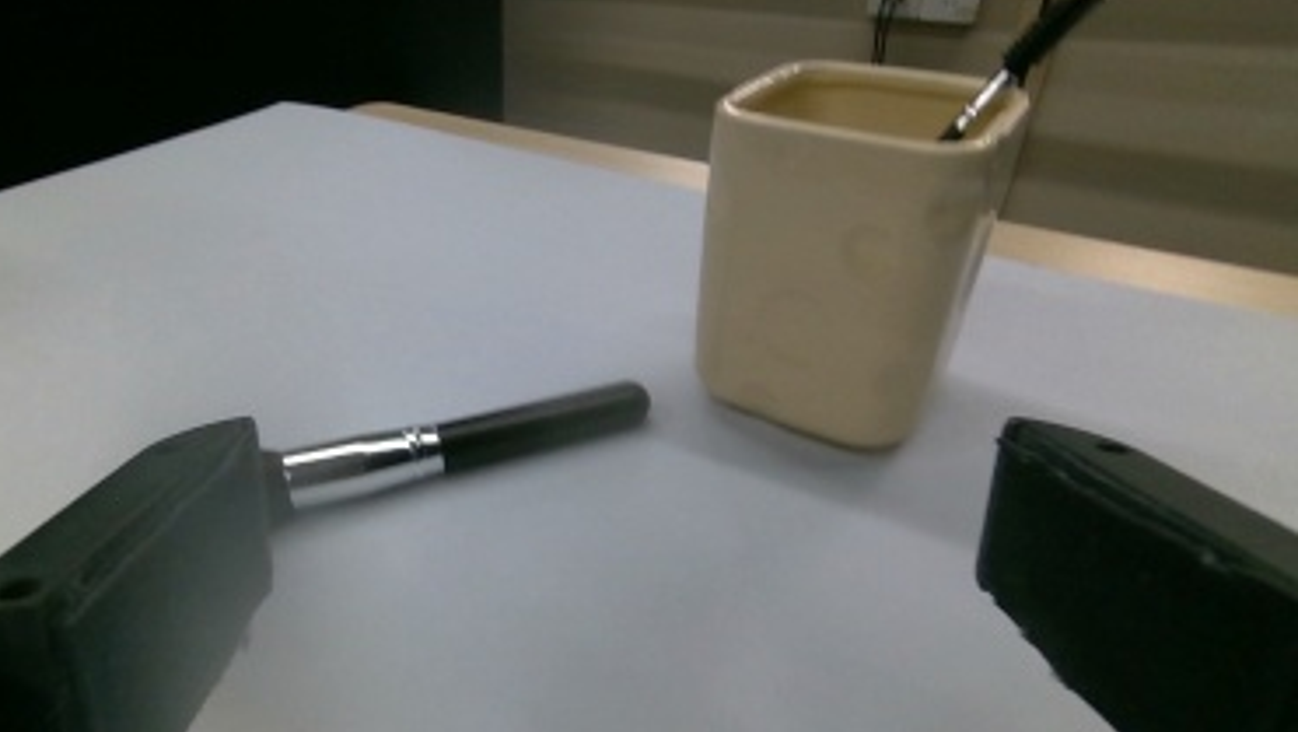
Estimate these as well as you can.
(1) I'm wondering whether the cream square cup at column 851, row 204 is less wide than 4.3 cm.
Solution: no
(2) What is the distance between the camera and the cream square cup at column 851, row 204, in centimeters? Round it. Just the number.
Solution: 21
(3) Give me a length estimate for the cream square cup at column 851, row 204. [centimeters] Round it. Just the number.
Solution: 13
